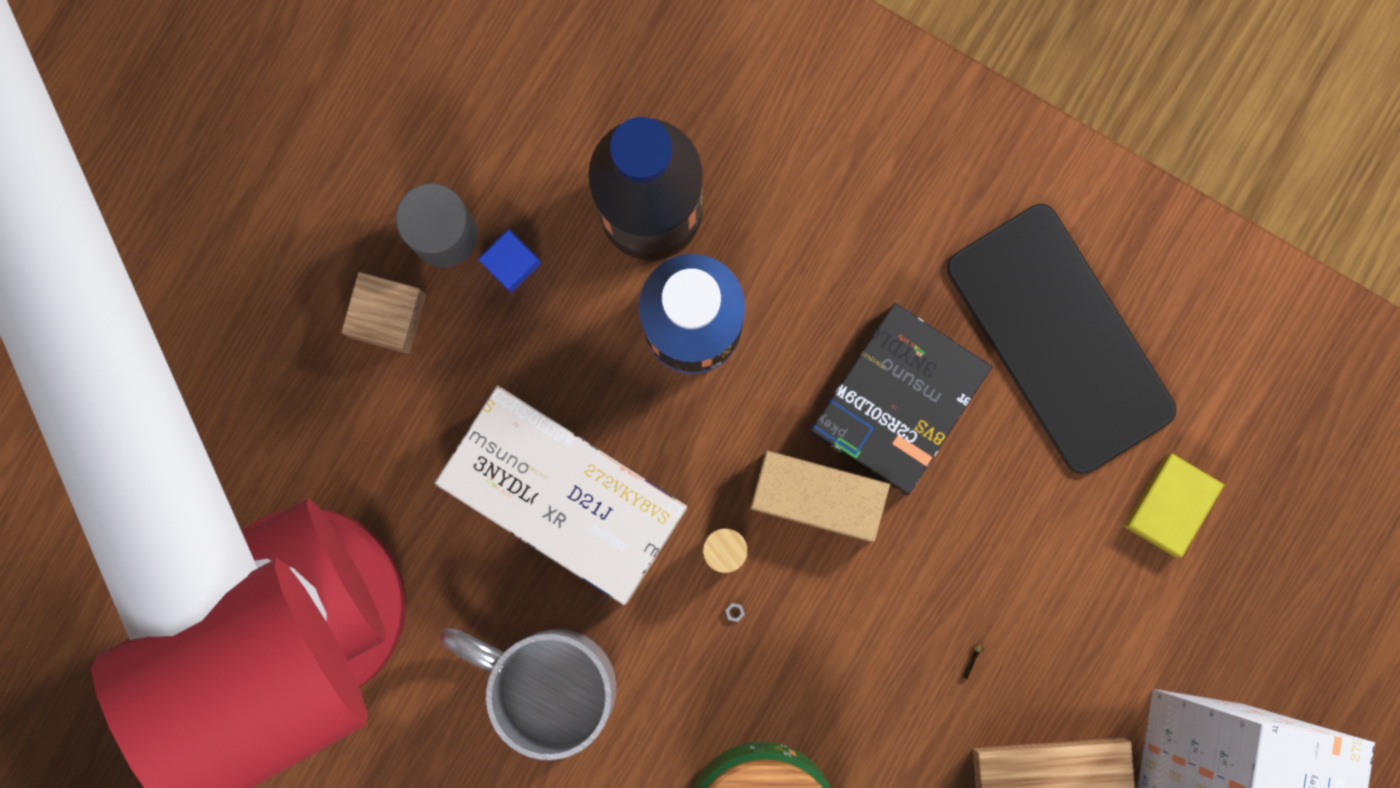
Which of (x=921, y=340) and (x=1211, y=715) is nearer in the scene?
(x=1211, y=715)

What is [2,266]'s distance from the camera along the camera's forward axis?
1160 millimetres

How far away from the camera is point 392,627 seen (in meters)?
1.438

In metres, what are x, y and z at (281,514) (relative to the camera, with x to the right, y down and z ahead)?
(-0.217, 0.062, 1.328)

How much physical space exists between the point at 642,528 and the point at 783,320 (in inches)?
6.44

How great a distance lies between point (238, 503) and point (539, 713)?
0.211 m

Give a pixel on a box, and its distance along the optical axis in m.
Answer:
[561,495], 1.399 m

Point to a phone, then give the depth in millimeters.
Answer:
[1061, 339], 1472 millimeters

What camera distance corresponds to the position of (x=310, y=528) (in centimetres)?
130.0

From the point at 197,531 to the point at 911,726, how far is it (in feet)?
1.641

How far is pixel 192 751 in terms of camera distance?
1096mm

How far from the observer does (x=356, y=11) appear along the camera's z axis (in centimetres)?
149.2

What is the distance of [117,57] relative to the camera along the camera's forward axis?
4.892ft

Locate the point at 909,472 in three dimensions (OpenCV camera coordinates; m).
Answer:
(0.118, 0.044, 1.449)

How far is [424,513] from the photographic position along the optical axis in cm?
147.5

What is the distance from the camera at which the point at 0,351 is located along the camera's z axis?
1.481m

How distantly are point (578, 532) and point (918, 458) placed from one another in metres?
0.200

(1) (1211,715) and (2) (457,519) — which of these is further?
(2) (457,519)
